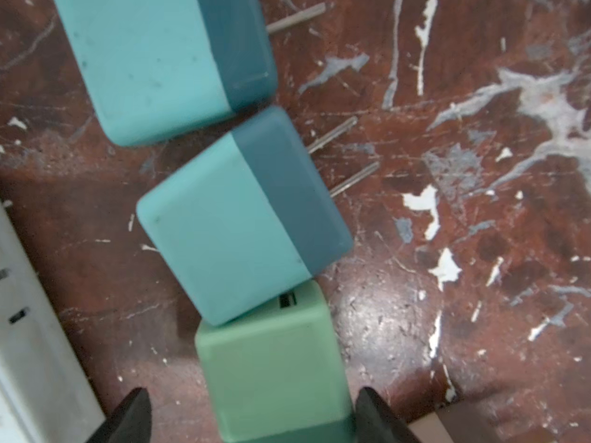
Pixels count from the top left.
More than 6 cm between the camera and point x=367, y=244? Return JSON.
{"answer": true}
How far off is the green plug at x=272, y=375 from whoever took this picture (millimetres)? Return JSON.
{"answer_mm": 91}
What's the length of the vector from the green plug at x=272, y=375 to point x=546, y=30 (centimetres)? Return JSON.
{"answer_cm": 12.4}
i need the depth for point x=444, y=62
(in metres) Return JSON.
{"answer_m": 0.103}
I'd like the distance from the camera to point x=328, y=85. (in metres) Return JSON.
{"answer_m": 0.100}
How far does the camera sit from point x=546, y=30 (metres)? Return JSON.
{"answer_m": 0.105}
